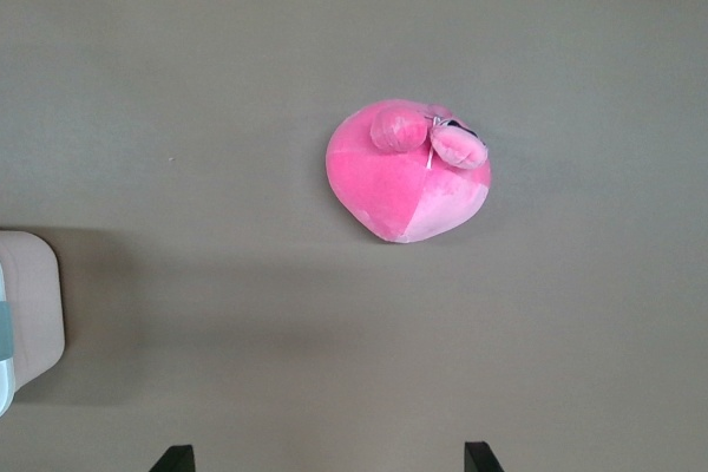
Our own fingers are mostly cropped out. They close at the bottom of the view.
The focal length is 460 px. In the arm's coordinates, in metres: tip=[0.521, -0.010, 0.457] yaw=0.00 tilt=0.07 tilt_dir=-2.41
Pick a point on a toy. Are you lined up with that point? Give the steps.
Toy: at (408, 168)
Spot straight below the gripper: (367, 274)
Offset right in the picture ~ 0.047 m
Offset up in the picture ~ 0.124 m
Picture right, in the arm's axes = (cos(yaw), sin(yaw)) = (cos(0.00), sin(0.00)) = (1.000, 0.000)
Picture up, in the arm's axes = (-sin(yaw), cos(yaw)) = (0.000, 1.000)
Move = offset right * picture right + offset up * picture up = 0.047 * (1.000, 0.000) + 0.124 * (0.000, 1.000) = (0.047, 0.124) m
Target = tip + move = (0.521, -0.010) + (0.047, 0.124) = (0.568, 0.114) m
Length of the move = sqrt(0.047**2 + 0.124**2) = 0.133 m
Lined up (within 0.02 m)? 0.133 >= 0.02, so no
